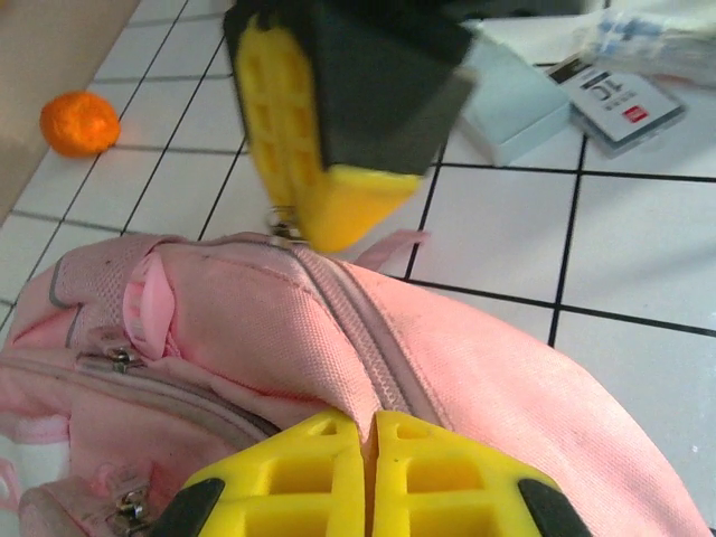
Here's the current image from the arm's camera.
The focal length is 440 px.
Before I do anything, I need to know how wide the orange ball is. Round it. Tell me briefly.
Roughly 3 inches.
